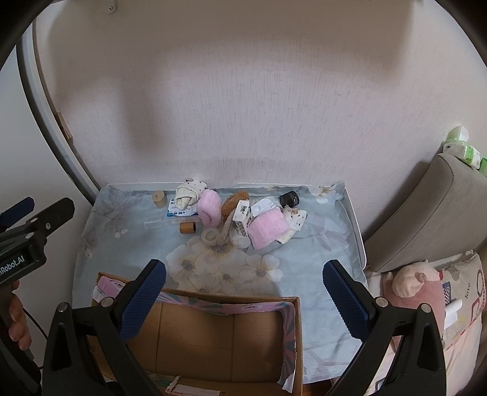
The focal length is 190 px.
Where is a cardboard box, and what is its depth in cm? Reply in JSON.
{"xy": [232, 355], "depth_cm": 23.0}
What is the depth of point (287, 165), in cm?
33.9
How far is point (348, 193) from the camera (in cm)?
39.1
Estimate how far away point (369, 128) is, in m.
0.256
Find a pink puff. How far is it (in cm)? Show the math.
Position in the image: (208, 205)
Edges: (208, 189), (208, 226)
Size in pixels = 226 - 189 = 37 px
True size: about 7.1 cm
Distance = focal length * true size / size in pixels = 190 * 7.1 / 37 = 36.5 cm
